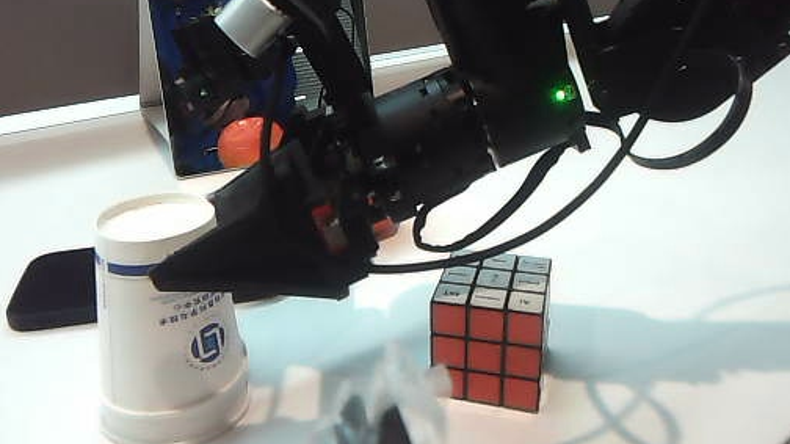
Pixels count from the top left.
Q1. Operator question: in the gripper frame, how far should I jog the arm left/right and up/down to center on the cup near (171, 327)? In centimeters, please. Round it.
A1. left by 11 centimetres / down by 16 centimetres

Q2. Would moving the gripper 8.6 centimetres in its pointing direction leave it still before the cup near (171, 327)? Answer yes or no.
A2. yes

